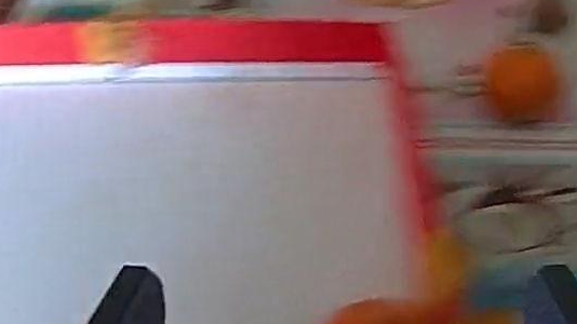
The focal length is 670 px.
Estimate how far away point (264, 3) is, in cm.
34.3
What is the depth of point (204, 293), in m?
0.206
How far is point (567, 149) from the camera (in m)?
0.259
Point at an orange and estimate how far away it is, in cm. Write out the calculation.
Position in the image: (519, 77)
Endpoints: (508, 44), (534, 122)
Apparent size = √((534 − 508)² + (122 − 44)²) = 82 px
True size ≈ 3.3 cm
Distance = focal length × true size / apparent size = 670 × 3.3 / 82 = 27.0 cm
